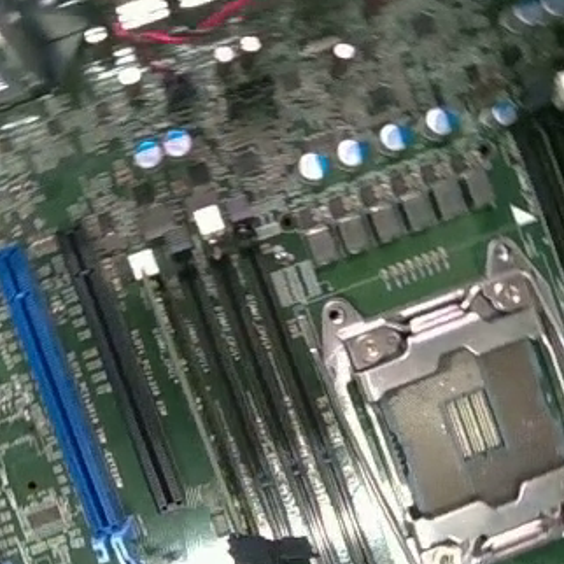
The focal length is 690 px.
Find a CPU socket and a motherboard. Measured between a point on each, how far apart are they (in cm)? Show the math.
CPU socket: at (466, 400), depth ~ 21.5 cm
Motherboard: at (345, 270), depth ~ 21.6 cm
Offset across the image ~ 5.5 cm
Depth offset = 21.6 - 21.5 = 0.1 cm
Total distance = sqrt(offset across the image**2 + depth offset**2) = sqrt(5.5**2 + 0.1**2) = 5.5 cm
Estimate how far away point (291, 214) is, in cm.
21.6
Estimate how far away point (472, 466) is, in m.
0.21
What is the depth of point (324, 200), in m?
0.22
